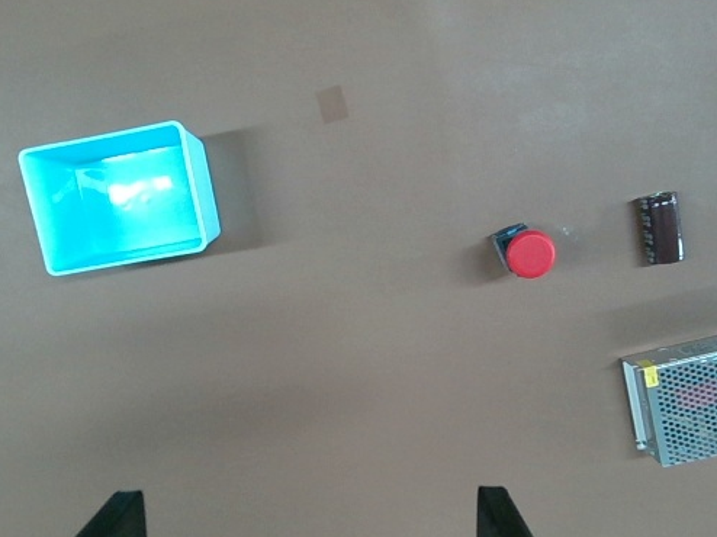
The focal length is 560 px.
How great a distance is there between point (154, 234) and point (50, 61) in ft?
0.611

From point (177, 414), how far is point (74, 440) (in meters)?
0.118

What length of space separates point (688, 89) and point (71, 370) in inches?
25.51

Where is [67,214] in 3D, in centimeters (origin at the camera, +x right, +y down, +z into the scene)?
(-27.1, -5.1, 51.9)

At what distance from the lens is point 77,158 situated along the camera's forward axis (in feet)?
1.698

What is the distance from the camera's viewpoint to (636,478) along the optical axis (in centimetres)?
55.7

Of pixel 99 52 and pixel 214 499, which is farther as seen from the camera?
pixel 214 499

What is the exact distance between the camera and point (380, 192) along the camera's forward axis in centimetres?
53.1

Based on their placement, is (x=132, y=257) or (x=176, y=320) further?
(x=176, y=320)

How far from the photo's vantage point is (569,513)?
565mm

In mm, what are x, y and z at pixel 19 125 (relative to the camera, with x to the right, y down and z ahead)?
(-326, -137, 537)

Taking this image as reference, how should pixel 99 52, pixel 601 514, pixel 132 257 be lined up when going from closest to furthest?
pixel 132 257 → pixel 99 52 → pixel 601 514

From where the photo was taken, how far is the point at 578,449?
0.556 m

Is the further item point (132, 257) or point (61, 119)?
point (61, 119)

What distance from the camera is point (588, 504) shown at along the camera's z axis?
563 mm

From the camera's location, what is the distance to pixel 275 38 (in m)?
0.516

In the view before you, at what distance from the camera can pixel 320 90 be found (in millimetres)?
521

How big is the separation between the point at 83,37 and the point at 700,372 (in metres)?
0.639

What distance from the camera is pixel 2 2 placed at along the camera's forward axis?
52.2 centimetres

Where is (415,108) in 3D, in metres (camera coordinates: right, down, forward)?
(0.052, -0.146, 0.519)

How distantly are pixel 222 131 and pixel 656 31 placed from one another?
39.8cm

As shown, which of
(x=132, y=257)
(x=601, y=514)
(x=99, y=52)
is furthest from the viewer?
(x=601, y=514)

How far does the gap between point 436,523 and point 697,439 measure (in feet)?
0.856
